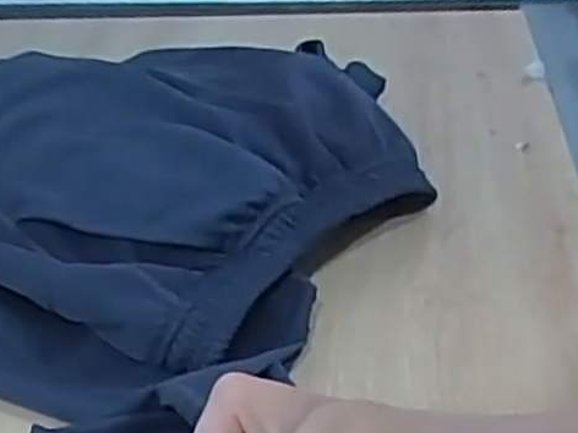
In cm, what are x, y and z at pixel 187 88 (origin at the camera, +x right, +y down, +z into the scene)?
(-8.0, -10.1, 69.6)

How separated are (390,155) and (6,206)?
26.4 cm

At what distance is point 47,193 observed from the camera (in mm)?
570

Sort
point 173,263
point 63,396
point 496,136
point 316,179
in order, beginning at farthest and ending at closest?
point 496,136, point 316,179, point 173,263, point 63,396

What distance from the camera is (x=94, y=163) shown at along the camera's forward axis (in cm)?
58.4

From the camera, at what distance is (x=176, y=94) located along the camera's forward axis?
2.221ft

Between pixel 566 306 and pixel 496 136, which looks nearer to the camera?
pixel 566 306

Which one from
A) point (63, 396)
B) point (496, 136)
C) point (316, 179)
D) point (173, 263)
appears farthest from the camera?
point (496, 136)

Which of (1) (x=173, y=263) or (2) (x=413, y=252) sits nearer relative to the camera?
(1) (x=173, y=263)

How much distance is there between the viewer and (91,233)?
548 mm

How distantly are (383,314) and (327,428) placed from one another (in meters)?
0.338

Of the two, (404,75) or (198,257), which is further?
(404,75)

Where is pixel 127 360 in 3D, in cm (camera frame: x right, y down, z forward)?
(-9.0, 8.1, 49.4)

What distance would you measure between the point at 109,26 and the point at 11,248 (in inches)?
21.03

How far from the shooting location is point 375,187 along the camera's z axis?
610mm

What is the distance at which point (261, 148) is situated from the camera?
0.598 m

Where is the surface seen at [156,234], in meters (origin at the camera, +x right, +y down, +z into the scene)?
(-0.082, 0.011, 0.544)

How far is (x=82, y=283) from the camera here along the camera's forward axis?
513mm

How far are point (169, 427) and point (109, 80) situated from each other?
340 millimetres

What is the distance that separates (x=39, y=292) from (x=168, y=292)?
79 mm

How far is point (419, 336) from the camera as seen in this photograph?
0.544 m

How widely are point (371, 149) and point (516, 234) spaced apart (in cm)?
10.8

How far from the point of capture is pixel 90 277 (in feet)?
1.688
